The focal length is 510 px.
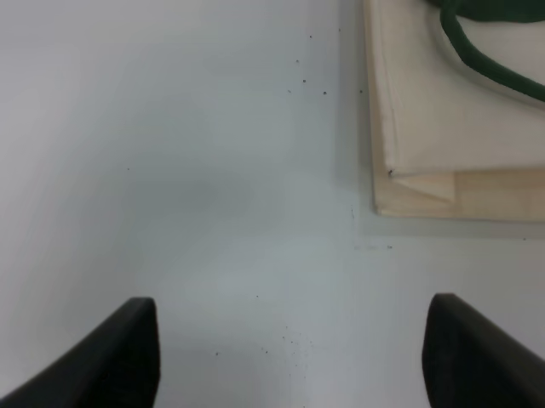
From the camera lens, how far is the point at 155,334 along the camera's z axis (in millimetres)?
122

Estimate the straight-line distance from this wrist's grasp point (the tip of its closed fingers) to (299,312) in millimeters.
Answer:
238

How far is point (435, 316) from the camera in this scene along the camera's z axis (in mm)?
116

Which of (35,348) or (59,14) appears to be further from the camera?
(59,14)

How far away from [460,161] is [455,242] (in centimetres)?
6.1

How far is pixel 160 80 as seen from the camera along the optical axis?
0.471 meters

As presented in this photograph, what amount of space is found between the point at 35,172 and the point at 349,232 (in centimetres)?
25.3

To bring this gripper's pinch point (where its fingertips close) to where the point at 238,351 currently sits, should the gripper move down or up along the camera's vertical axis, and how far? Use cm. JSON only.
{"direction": "down", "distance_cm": 6.5}

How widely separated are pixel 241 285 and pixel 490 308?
0.570 ft

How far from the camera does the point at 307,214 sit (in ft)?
1.307

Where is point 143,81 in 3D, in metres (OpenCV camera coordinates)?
(-0.121, -0.114, 0.470)

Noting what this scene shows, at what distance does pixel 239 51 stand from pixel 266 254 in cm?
21.5

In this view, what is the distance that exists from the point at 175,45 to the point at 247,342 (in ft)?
0.973

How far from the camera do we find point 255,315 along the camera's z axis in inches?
13.99

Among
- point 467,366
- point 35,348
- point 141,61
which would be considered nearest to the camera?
point 467,366

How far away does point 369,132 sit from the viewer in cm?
44.1

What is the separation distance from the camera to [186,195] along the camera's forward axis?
40.7 centimetres

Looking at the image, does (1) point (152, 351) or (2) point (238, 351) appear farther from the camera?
(2) point (238, 351)

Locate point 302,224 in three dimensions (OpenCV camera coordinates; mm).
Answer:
(19, 13, 393)

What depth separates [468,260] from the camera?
379mm

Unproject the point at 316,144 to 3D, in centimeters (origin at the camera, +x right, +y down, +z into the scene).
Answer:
(3.3, -5.3, 43.4)

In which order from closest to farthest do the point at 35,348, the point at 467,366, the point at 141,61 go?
1. the point at 467,366
2. the point at 35,348
3. the point at 141,61

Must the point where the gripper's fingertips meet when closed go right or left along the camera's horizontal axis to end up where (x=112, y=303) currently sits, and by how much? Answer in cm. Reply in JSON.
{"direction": "left", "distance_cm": 11.7}

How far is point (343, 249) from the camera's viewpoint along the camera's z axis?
38.3 centimetres

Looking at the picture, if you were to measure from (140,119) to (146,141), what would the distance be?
25mm

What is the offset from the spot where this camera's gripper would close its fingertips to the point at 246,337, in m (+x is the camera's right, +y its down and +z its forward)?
(-0.024, 0.057, 0.224)
